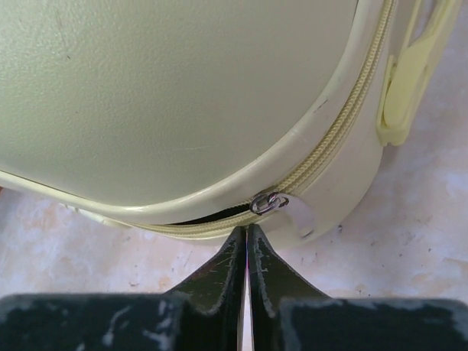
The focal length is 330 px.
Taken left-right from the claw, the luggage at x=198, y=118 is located 1.4 cm to the left.
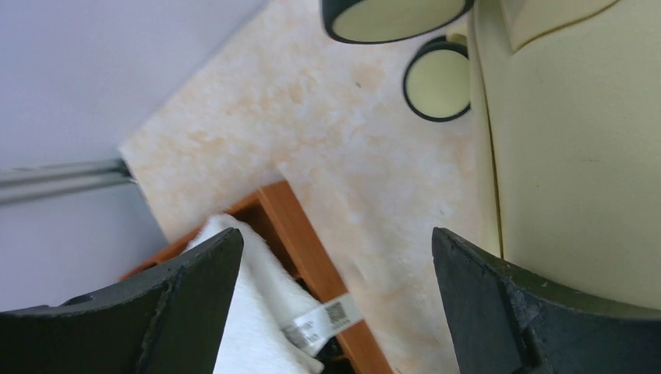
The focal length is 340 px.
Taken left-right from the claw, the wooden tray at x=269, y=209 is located 5.9 cm to the left.
